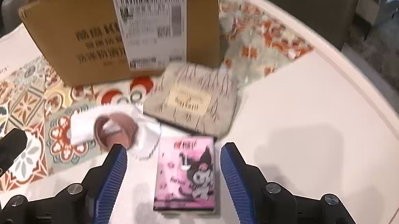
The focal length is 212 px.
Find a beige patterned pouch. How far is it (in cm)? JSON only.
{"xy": [193, 101], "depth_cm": 23.3}
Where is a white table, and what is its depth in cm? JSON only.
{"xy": [323, 130], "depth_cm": 19.6}
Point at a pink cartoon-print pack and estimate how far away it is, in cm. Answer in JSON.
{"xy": [187, 172], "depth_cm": 17.1}
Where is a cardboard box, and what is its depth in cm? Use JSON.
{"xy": [118, 21], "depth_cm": 21.0}
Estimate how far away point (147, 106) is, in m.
0.24
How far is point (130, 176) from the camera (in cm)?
20.4
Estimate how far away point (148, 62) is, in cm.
26.1
